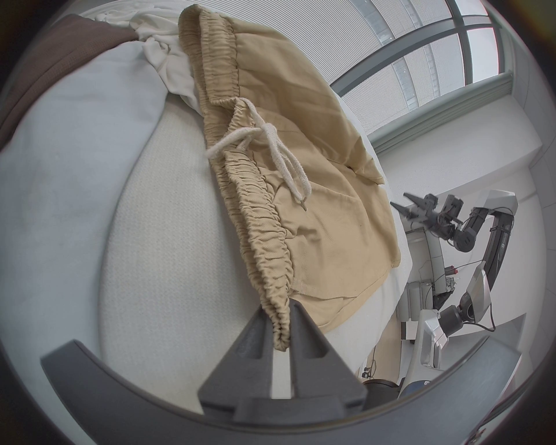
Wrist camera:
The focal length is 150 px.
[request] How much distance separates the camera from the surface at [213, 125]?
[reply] 4.3 inches
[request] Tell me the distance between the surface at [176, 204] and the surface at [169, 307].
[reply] 2.5 inches
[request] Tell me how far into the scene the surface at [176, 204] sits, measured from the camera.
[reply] 3.3 inches
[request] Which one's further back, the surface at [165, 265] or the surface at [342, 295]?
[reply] the surface at [342, 295]
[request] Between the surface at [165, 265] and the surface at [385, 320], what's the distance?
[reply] 16.8 inches
